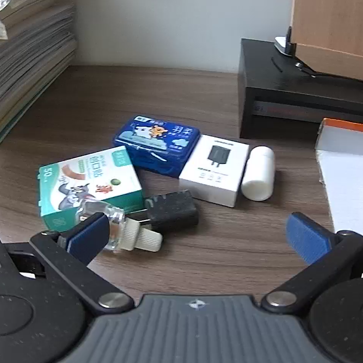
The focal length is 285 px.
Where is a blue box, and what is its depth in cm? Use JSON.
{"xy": [158, 143], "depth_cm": 30.5}
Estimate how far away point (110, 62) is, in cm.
55.0
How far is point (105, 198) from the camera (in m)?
0.24
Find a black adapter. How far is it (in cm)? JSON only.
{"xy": [172, 208], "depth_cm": 25.2}
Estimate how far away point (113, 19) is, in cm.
49.1
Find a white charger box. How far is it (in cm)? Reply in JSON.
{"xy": [215, 170], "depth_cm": 28.6}
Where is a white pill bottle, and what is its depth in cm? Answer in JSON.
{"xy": [259, 172], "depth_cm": 28.1}
